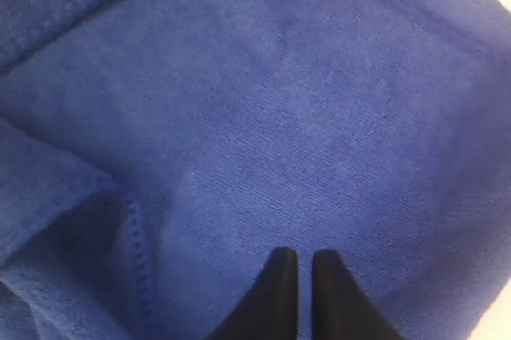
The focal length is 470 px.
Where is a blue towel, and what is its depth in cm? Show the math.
Pixel: (353, 103)
Opposite edges: (80, 13), (490, 301)
Apparent size = sqrt((490 - 80)**2 + (301 - 13)**2) = 501 px
Physical size ~ 18.7 cm
Distance from the camera = focal length * physical size / apparent size = 470 * 18.7 / 501 = 17.5 cm
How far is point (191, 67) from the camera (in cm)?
17.1
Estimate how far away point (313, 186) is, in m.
0.18
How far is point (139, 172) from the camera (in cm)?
17.3
